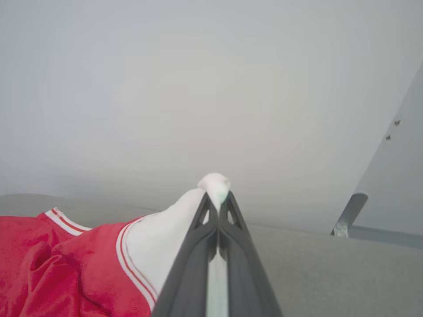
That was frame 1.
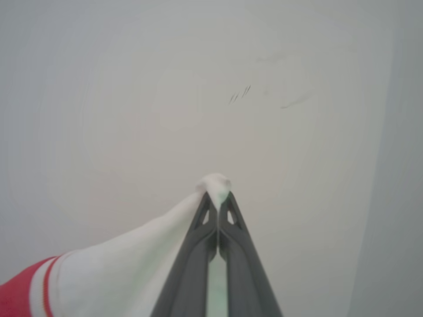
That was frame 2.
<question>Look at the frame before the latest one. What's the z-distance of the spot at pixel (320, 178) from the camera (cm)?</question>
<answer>48.0 cm</answer>
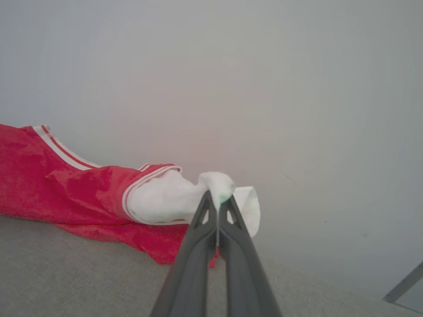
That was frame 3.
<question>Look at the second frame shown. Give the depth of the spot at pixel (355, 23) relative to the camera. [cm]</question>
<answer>31.4 cm</answer>
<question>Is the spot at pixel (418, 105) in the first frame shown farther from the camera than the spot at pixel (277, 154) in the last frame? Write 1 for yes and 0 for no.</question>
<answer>1</answer>
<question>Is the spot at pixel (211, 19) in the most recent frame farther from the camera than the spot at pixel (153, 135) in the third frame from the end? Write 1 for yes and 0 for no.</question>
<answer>0</answer>
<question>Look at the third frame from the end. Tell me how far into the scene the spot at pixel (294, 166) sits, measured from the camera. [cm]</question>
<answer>47.3 cm</answer>
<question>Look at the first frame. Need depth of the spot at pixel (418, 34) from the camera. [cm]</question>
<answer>28.9 cm</answer>
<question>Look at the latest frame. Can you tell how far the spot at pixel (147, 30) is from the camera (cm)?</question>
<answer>29.3 cm</answer>
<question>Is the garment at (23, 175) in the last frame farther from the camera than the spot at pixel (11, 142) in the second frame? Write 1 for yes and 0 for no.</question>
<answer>0</answer>
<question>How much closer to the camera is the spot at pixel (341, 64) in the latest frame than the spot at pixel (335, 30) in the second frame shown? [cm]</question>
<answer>7.6 cm</answer>
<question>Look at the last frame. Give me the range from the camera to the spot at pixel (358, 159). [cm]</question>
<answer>28.5 cm</answer>
